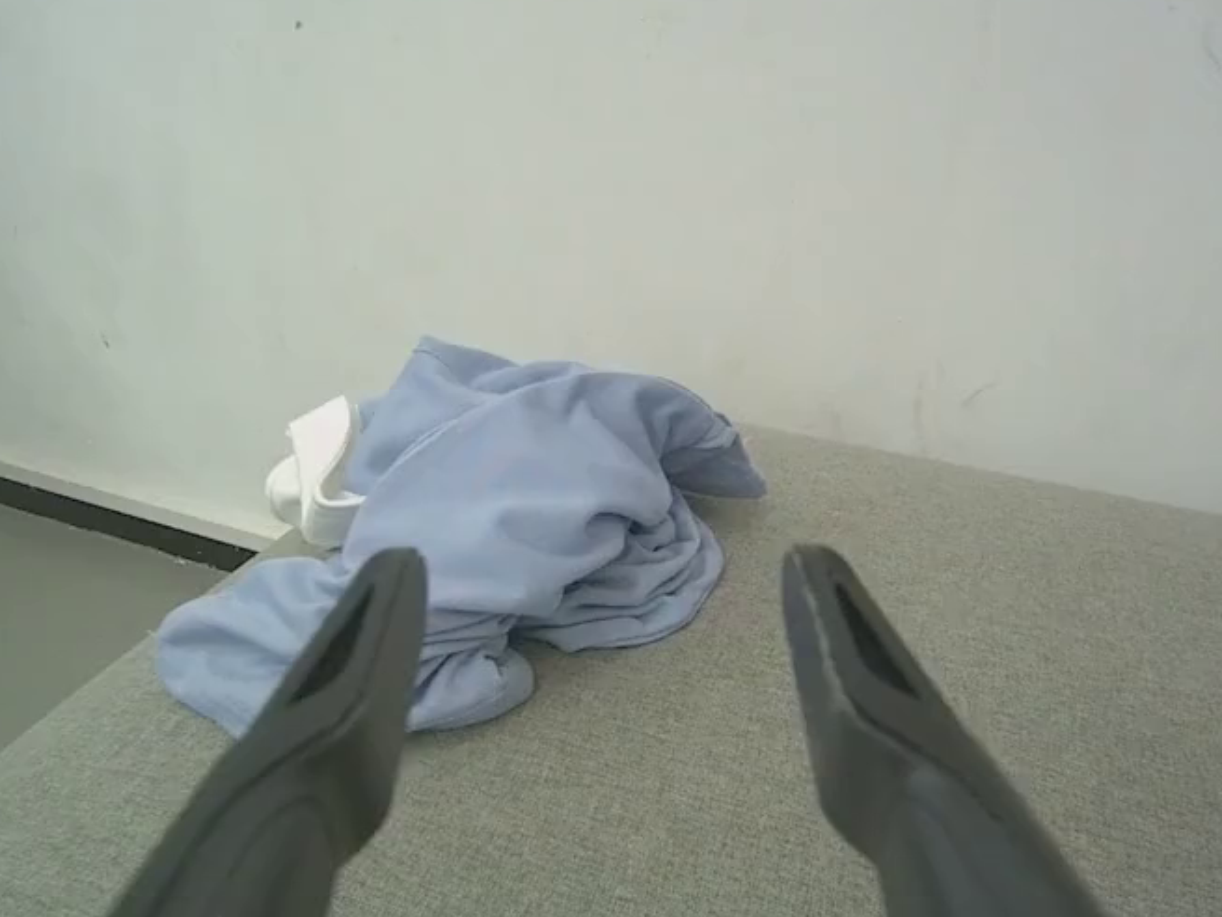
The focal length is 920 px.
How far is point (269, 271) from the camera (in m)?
0.85
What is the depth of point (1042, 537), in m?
0.43
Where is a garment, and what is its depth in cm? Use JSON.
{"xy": [533, 530], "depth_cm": 32.2}
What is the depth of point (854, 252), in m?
0.64
